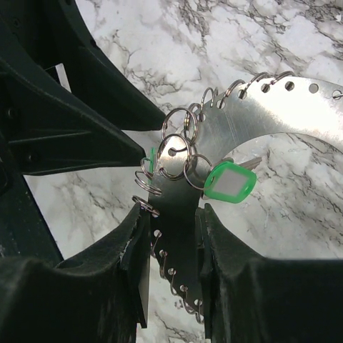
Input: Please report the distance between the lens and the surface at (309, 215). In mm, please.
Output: 241 mm
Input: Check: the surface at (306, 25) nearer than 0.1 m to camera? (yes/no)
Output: no
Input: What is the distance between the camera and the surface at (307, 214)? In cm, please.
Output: 24 cm
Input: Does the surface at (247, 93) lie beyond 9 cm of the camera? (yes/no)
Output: yes
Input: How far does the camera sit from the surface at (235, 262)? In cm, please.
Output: 7 cm
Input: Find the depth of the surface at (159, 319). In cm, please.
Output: 26 cm
